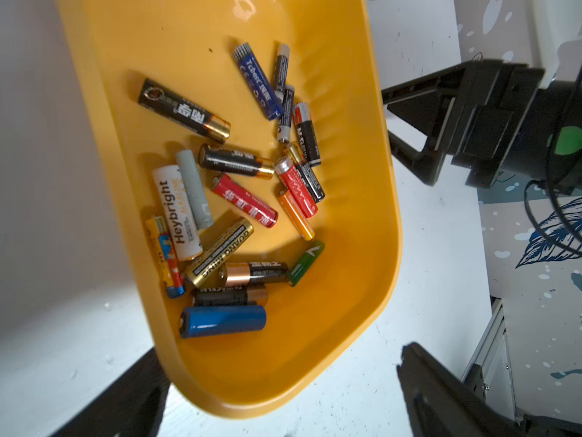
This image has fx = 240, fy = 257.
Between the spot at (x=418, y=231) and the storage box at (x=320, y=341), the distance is 25.8 cm.
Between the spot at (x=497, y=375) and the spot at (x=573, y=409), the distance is 19.1 cm.
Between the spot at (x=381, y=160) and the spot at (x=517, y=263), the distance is 61.8 cm.
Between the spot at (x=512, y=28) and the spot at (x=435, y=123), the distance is 56.3 cm.
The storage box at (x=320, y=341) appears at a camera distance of 13.9 cm.
